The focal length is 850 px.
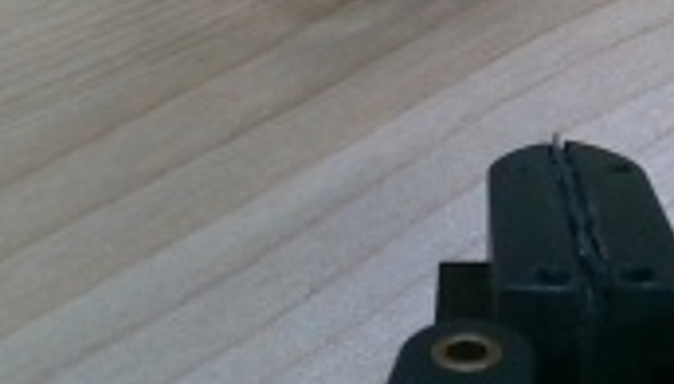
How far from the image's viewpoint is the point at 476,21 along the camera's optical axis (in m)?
0.141

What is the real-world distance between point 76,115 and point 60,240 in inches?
0.82

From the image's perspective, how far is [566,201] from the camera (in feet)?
0.301

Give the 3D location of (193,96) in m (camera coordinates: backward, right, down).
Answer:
(-0.139, -0.022, -0.015)

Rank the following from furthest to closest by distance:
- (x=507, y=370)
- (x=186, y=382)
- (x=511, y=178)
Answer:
(x=186, y=382)
(x=511, y=178)
(x=507, y=370)

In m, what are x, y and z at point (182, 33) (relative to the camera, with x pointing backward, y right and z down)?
(-0.144, -0.025, -0.026)

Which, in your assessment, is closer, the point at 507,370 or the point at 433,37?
the point at 507,370

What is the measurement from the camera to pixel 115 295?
0.126 meters

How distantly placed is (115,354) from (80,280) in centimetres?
1.2

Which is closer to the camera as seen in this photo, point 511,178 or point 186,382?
point 511,178

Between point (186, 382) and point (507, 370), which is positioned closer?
point (507, 370)

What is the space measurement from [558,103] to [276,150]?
0.045 m

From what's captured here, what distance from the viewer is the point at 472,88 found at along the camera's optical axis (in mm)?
136

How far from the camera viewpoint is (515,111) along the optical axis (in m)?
0.134

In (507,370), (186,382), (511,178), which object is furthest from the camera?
(186,382)

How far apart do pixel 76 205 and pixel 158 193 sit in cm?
1.2

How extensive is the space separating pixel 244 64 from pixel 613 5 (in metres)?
0.063

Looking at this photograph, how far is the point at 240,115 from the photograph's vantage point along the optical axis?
137 millimetres

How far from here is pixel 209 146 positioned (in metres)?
0.135

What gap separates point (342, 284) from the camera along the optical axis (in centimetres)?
12.4

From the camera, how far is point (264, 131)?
135mm

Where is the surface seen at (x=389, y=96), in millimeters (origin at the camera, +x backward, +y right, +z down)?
(-136, 9, -15)
